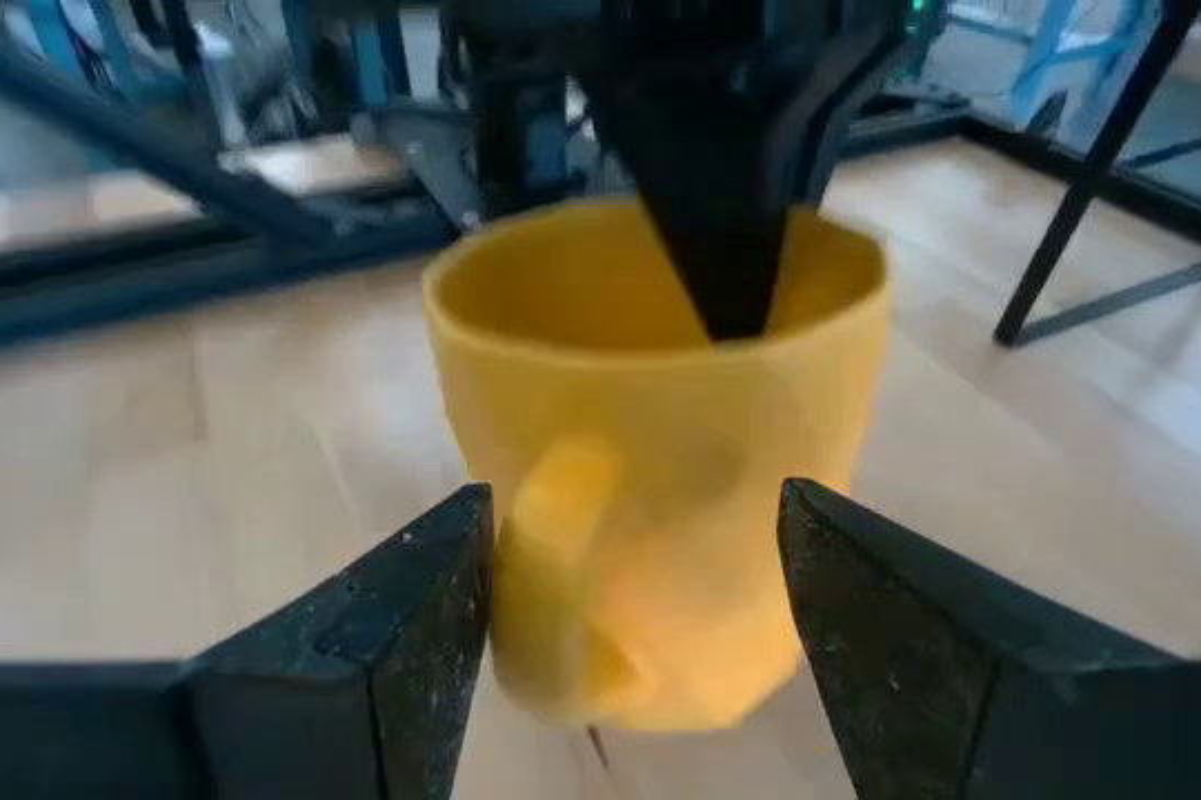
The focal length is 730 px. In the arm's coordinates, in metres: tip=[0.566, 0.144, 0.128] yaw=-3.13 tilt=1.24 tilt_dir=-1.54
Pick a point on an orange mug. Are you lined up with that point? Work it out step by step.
Orange mug: at (659, 454)
Where the gripper would land if lowered vertically: (634, 714)
Error right in the picture ≈ 0.004 m
Error up in the picture ≈ 0.013 m
Picture right, in the arm's axes = (cos(yaw), sin(yaw)) = (cos(-3.13), sin(-3.13)) = (-1.000, -0.012)
Picture up, in the arm's axes = (-sin(yaw), cos(yaw)) = (0.012, -1.000)
Move = error right × picture right + error up × picture up = 0.004 × (-1.000, -0.012) + 0.013 × (0.012, -1.000) = (-0.004, -0.013) m
Goal = tip + move = (0.566, 0.144) + (-0.004, -0.013) = (0.562, 0.131) m
Distance to move = √((-0.004)² + (-0.013)²) = 0.014 m
Lined up (within 0.02 m)? 0.014 < 0.02, so yes
